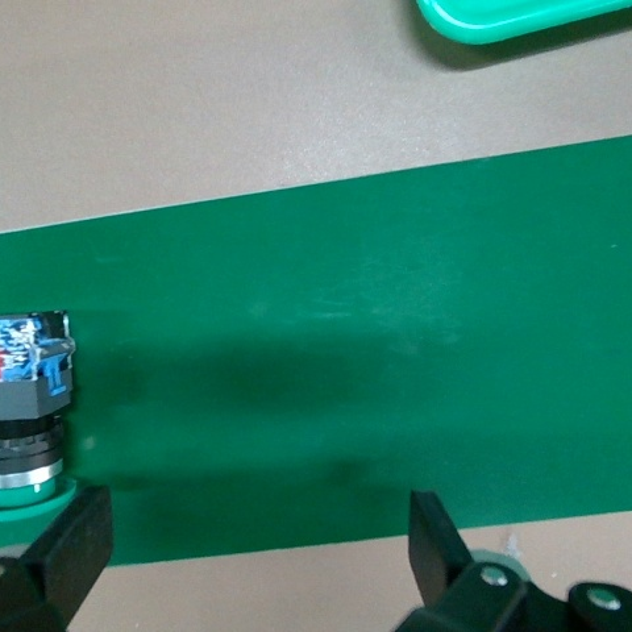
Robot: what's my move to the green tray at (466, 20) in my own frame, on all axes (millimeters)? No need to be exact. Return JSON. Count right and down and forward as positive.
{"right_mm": 89, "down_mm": -188, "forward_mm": 90}
